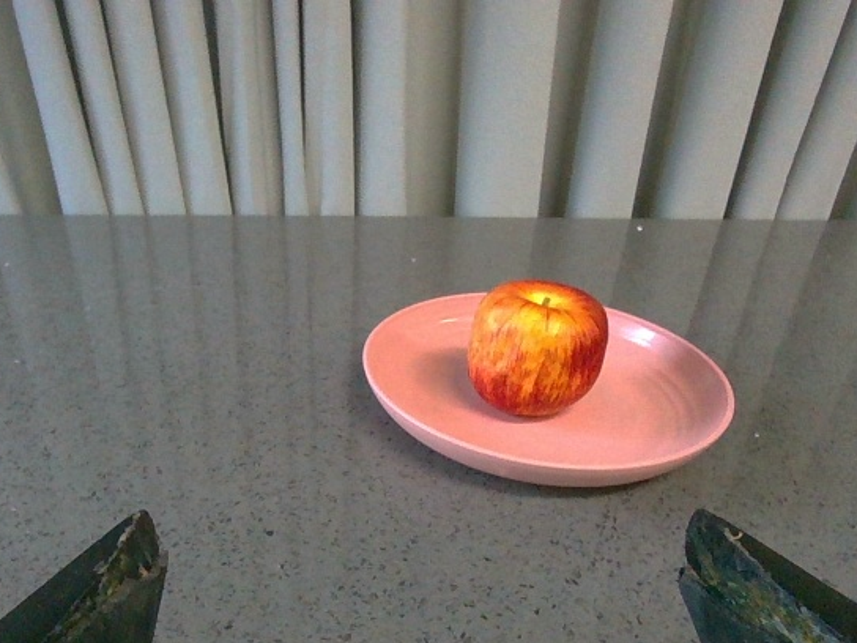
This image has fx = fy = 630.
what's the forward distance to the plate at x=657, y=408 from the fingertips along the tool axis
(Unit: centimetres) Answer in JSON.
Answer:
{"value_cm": 21.6}
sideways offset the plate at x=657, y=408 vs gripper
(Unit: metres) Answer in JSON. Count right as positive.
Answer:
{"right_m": 0.159}
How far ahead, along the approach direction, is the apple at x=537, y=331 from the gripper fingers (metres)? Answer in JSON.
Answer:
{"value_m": 0.196}
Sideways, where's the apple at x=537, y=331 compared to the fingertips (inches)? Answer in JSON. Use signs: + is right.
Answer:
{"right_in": 3.1}
